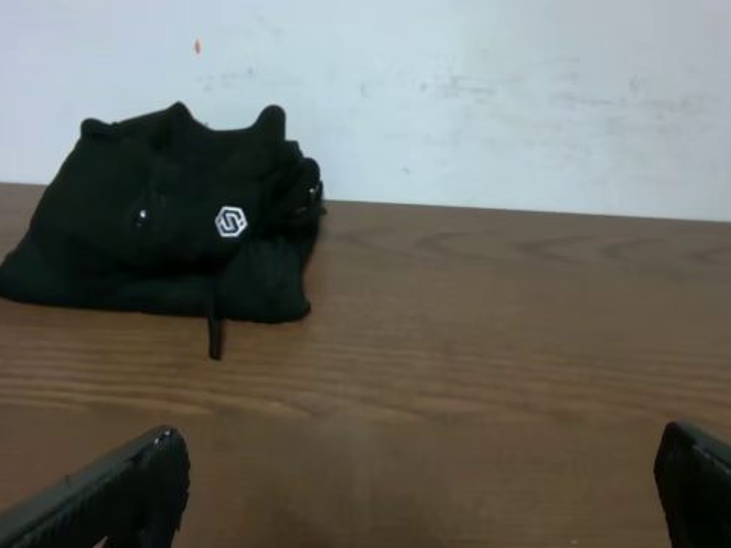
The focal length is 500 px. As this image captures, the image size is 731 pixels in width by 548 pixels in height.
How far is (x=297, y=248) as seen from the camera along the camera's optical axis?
451 mm

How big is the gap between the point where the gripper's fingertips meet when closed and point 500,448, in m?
0.230

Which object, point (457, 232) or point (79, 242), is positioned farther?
point (457, 232)

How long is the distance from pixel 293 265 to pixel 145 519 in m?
0.318

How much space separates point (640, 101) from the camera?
0.540m

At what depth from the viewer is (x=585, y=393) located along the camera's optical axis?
34.0 cm

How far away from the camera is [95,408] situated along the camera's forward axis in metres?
0.326

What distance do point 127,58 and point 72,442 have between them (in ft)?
1.370

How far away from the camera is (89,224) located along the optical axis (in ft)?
1.205

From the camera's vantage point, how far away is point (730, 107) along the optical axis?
53.9 centimetres

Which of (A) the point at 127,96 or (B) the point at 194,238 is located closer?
(B) the point at 194,238

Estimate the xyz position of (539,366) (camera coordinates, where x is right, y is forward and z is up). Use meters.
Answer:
(0.133, 0.365, -0.070)

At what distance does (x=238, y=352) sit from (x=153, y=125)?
0.668 feet

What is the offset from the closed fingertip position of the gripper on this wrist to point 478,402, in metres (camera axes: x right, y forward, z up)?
(0.070, 0.239, -0.054)

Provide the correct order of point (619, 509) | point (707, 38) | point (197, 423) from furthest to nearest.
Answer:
point (707, 38) > point (197, 423) > point (619, 509)

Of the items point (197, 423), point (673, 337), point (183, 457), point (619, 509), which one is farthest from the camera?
point (673, 337)

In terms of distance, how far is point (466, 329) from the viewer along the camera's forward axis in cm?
40.2

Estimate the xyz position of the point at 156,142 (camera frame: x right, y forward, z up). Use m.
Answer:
(-0.165, 0.409, 0.104)

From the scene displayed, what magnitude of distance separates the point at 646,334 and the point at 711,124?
324 millimetres

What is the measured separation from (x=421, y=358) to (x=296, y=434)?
0.111 metres

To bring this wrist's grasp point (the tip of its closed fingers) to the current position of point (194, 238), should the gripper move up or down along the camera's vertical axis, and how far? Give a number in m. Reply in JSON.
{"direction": "up", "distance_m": 0.059}

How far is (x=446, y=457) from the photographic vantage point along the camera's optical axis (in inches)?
11.58

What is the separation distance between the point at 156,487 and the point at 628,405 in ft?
1.091

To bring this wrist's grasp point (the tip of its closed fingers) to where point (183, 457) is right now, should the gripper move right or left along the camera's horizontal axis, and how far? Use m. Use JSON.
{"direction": "left", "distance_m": 0.044}

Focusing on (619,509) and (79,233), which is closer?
(619,509)

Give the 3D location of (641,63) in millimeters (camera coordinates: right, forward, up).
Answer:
(307, 519, 235)

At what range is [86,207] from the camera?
37.1cm
